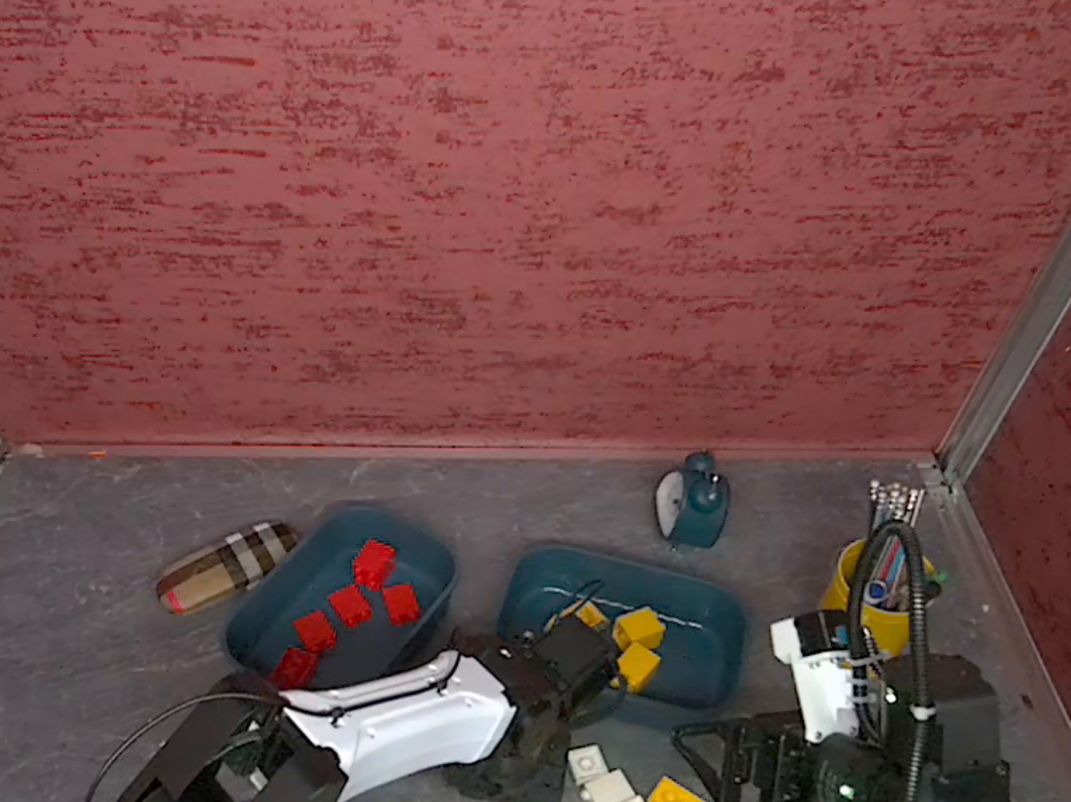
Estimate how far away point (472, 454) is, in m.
1.270
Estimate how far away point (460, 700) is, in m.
0.657
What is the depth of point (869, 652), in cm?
71.1
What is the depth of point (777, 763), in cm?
71.1
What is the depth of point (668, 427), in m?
1.264
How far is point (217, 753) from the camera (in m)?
0.553
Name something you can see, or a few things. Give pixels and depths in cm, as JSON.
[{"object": "red lego", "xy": [374, 563], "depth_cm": 111.0}, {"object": "teal white small bottle", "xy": [692, 499], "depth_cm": 110.2}, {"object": "plaid fabric pouch", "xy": [189, 582], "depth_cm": 109.1}]
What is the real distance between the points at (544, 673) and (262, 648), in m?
0.380
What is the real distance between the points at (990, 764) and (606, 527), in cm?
60.0
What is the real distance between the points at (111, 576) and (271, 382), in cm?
29.1
